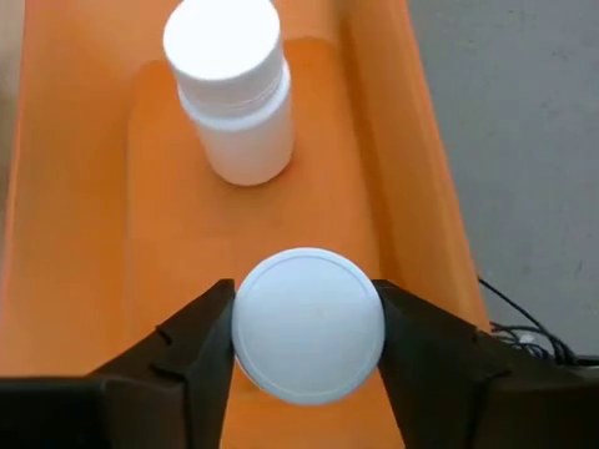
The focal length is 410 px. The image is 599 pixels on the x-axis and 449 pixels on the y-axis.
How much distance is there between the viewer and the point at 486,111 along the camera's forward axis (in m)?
1.105

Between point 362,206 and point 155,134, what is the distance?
0.104 m

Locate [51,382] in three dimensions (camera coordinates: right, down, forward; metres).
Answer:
(-0.022, 0.014, 0.034)

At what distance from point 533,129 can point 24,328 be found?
4.013 feet

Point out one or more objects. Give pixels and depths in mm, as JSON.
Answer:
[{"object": "white cap", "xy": [306, 327], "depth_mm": 93}, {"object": "basket", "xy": [74, 187], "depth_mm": 146}]

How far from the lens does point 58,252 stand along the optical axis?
132mm

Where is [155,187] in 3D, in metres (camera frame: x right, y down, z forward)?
(-0.067, -0.017, 0.184)

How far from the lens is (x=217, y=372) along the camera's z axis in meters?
0.080

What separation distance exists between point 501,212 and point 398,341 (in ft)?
3.432

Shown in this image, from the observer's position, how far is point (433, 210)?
13.1cm

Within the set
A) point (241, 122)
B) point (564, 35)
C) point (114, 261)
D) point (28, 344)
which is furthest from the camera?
point (564, 35)

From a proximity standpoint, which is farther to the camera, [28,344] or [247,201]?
[247,201]

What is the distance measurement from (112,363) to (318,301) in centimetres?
4.7

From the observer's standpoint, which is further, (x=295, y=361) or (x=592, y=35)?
(x=592, y=35)

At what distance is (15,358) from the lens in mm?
107

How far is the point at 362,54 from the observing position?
0.593 ft

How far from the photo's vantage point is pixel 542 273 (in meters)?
0.986

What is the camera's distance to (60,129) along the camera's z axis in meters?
0.139
